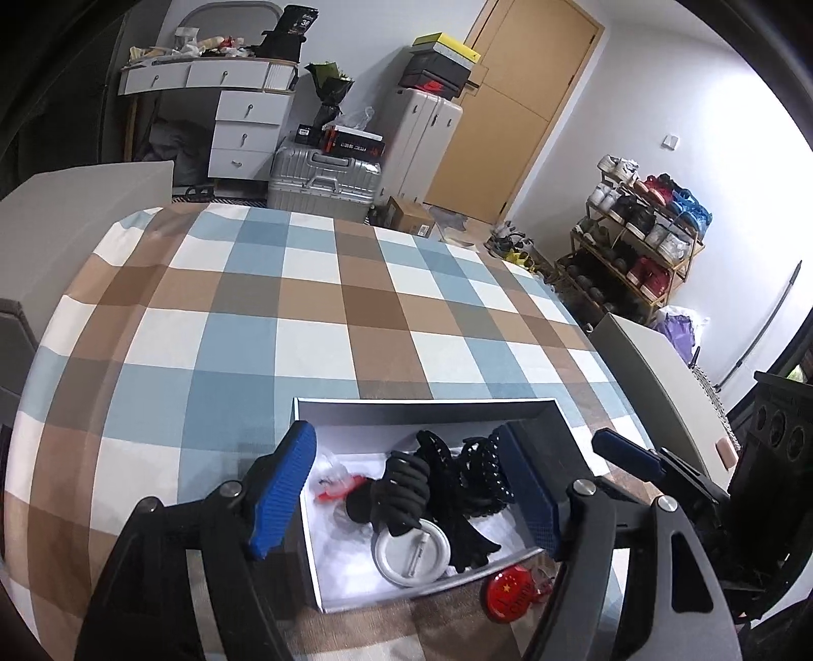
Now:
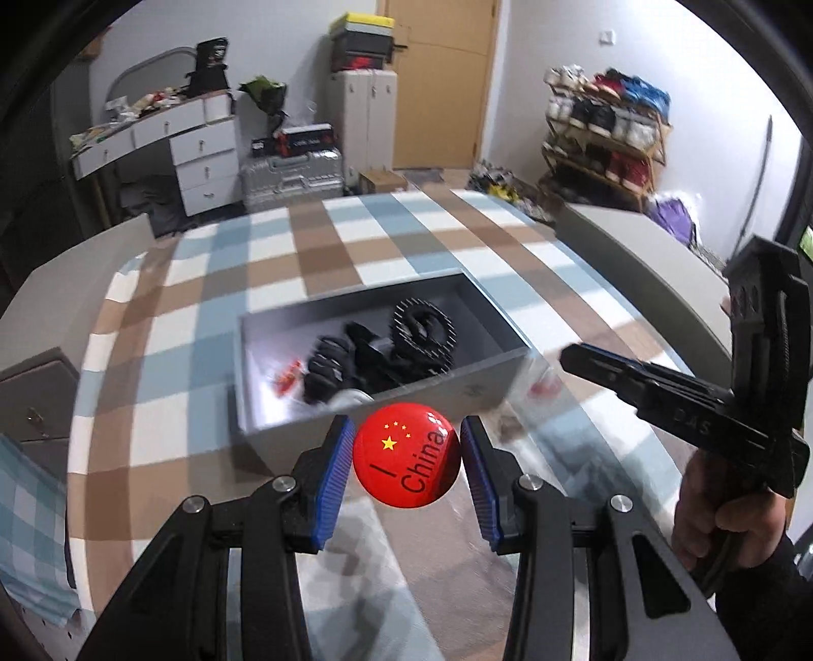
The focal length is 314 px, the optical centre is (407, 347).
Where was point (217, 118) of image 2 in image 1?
[275, 88]
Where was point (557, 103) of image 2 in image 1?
[603, 191]
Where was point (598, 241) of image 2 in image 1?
[631, 362]
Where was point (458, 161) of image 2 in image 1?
[484, 214]
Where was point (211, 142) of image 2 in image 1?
[260, 110]
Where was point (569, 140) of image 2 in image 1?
[601, 230]
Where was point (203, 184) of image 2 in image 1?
[235, 150]
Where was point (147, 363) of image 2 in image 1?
[124, 376]
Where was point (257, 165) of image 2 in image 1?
[296, 152]
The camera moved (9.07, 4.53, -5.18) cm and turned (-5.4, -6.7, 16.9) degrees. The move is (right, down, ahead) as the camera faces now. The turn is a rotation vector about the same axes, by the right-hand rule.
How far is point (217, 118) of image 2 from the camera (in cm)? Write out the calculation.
In image 1: (275, 88)
Lens distortion: too large to triangulate
Depth ≈ 98.8 cm
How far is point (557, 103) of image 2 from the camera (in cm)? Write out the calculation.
In image 1: (603, 191)
Lens distortion: too large to triangulate
Depth ≈ 108.9 cm
